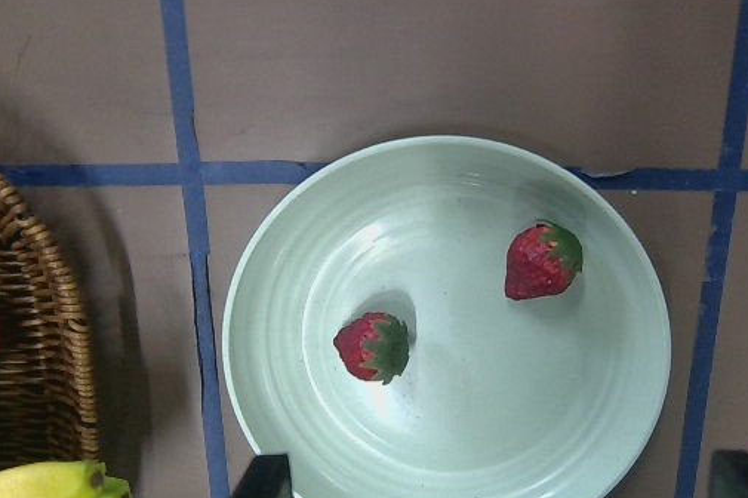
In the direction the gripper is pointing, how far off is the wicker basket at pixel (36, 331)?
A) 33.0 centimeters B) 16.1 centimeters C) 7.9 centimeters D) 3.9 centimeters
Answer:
B
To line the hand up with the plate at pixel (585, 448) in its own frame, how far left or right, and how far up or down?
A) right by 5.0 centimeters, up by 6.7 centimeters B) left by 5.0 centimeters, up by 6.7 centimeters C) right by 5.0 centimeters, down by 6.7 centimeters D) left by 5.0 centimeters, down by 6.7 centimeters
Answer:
C
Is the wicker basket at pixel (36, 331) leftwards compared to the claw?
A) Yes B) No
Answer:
A
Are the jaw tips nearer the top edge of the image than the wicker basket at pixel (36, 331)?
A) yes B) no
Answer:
B
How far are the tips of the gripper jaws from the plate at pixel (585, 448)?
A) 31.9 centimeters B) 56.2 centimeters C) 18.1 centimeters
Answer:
C
